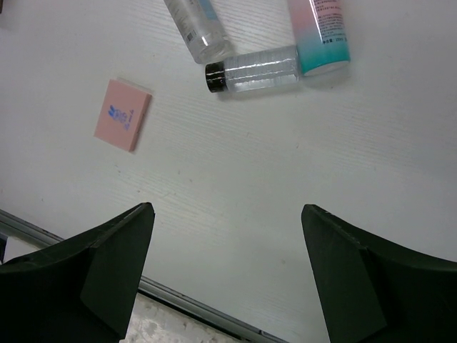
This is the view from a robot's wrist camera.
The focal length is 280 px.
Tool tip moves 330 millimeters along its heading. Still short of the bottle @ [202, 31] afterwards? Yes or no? No.
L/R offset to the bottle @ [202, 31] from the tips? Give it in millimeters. Left by 24 millimeters.
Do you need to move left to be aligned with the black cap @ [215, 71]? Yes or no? Yes.
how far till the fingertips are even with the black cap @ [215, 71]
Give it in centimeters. 17.3 centimeters.
